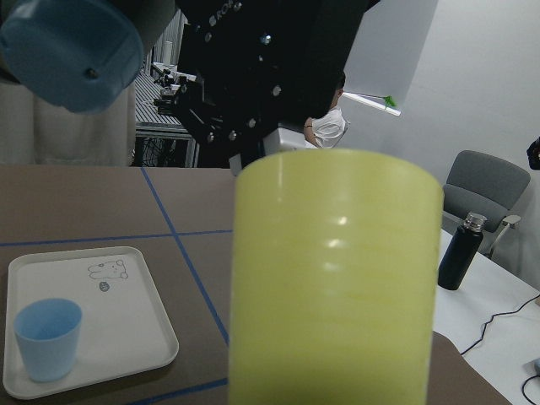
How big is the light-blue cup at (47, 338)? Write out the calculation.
Real span ≈ 10.4 cm
Opposite edges: (47, 299), (47, 381)
Span in the image = 381 - 299 = 82 px
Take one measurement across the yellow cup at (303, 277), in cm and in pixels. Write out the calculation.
Real span ≈ 5.6 cm
Opposite edges: (233, 275), (435, 282)
Span in the image = sqrt((435 - 233)^2 + (282 - 275)^2) = 202 px
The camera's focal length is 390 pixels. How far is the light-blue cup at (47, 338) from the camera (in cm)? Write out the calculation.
Distance = focal length * real span / span in the image = 390 * 10.4 / 82 = 49.5 cm
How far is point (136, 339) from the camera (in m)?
0.594
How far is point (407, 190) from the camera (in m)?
0.098
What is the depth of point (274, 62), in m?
0.194
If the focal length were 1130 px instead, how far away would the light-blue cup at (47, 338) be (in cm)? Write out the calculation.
Distance = focal length * real span / span in the image = 1130 * 10.4 / 82 = 143.3 cm
